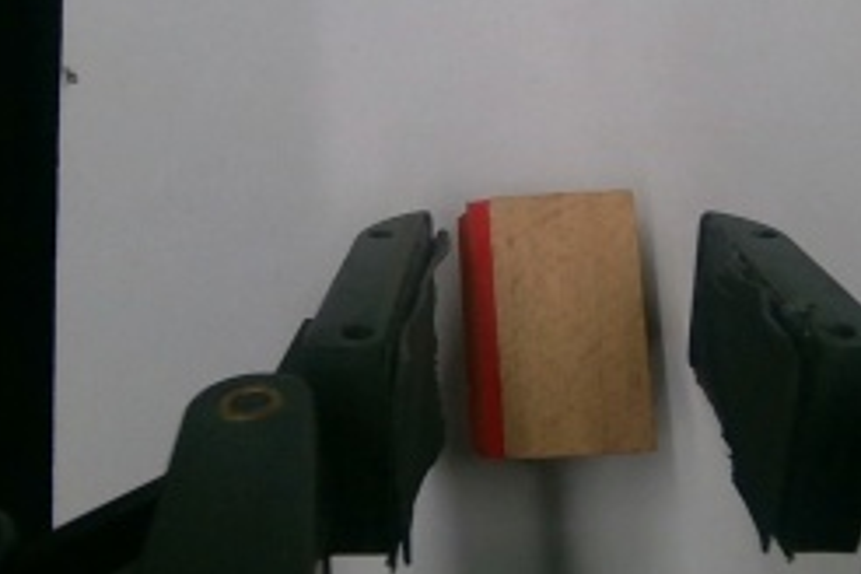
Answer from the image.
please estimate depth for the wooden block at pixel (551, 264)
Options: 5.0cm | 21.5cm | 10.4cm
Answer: 10.4cm
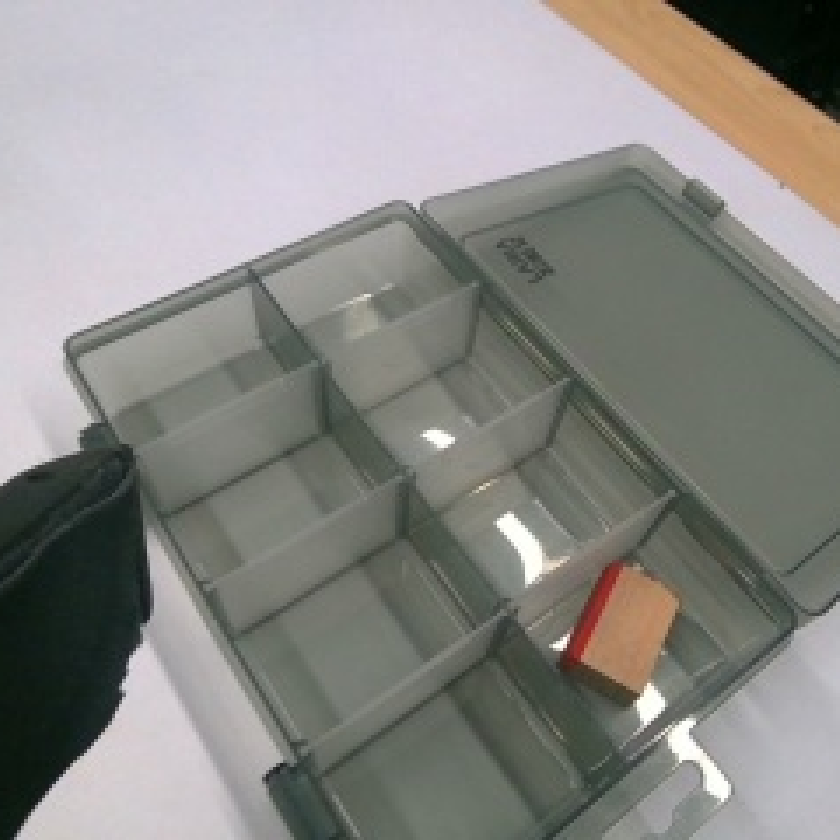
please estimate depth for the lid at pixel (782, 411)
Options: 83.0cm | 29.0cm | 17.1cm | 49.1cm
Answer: 29.0cm
